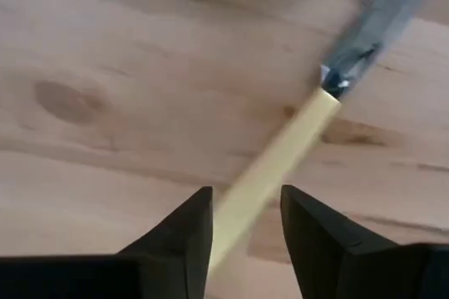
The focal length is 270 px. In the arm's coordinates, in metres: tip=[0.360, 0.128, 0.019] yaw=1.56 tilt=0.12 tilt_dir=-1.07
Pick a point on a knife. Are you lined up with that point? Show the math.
Knife: pixel (282, 163)
Where the gripper would land: (247, 166)
Gap right in the picture: about 0.017 m
Gap up in the picture: about 0.002 m
Picture right, in the arm's axes = (cos(yaw), sin(yaw)) = (cos(1.56), sin(1.56)) = (0.011, 1.000)
Picture up, in the arm's axes = (-sin(yaw), cos(yaw)) = (-1.000, 0.011)
Move = gap right * picture right + gap up * picture up = 0.017 * (0.011, 1.000) + 0.002 * (-1.000, 0.011) = (-0.002, 0.017) m
Goal = tip + move = (0.360, 0.128) + (-0.002, 0.017) = (0.358, 0.145) m
Length of the move = sqrt((-0.002)^2 + 0.017^2) = 0.017 m
Lined up (within 0.02 m)? 0.017 < 0.02, so yes
